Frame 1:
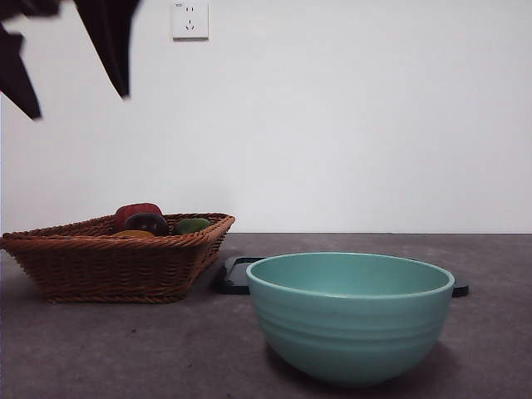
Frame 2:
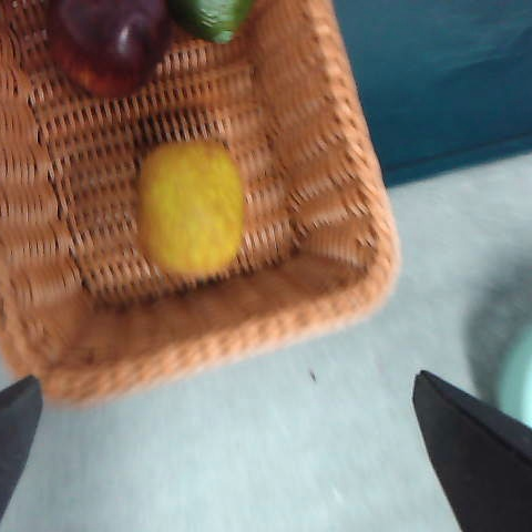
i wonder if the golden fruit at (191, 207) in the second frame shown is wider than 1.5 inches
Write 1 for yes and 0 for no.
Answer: 1
